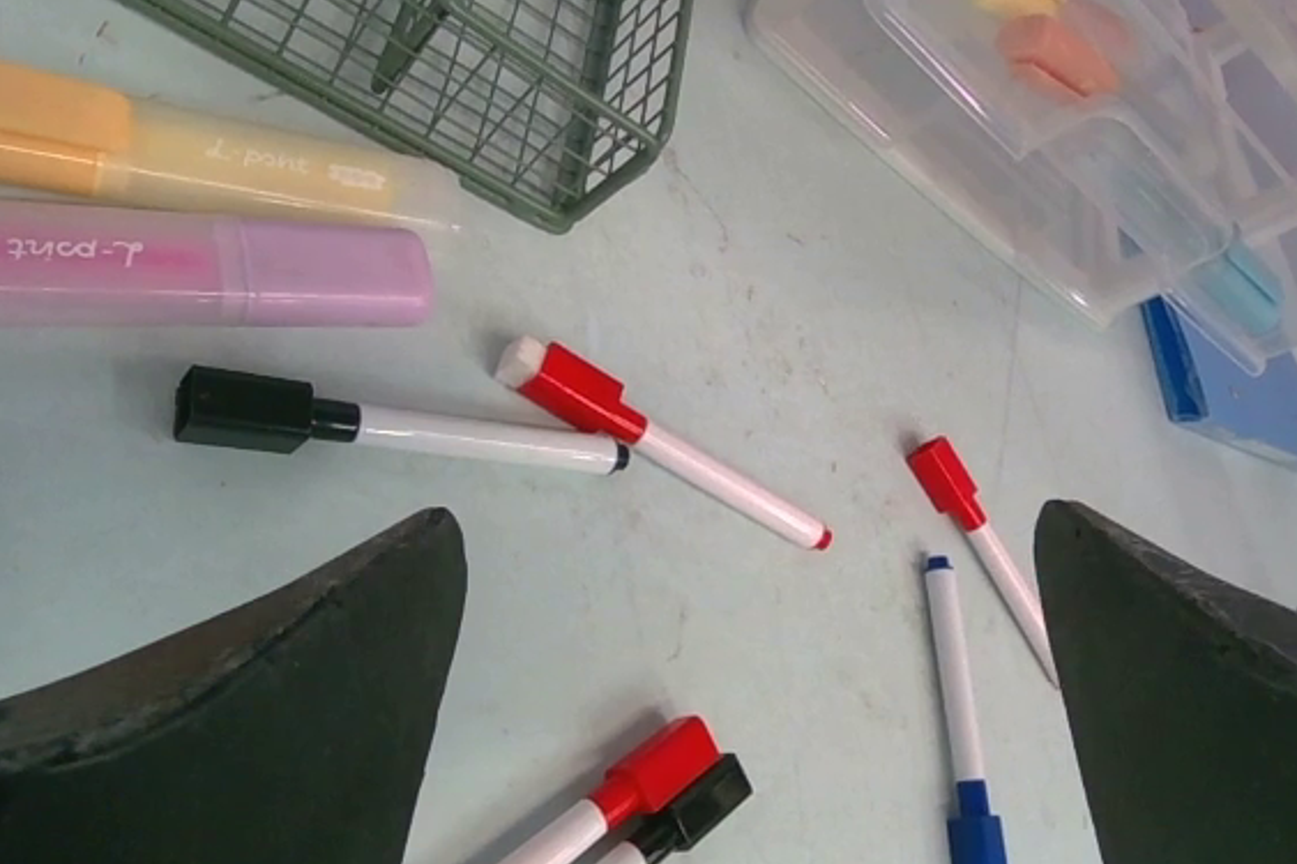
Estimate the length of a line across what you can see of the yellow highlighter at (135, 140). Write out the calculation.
Real size: about 2.1 cm
Edge pixels: (125, 204), (142, 101)
Apparent size = sqrt((142 - 125)^2 + (204 - 101)^2) = 104 px
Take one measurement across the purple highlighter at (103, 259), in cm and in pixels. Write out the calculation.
Real size: about 2.2 cm
Edge pixels: (103, 207), (103, 322)
Apparent size = 322 - 207 = 115 px
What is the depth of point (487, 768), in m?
0.214
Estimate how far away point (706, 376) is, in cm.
29.9
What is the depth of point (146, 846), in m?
0.073
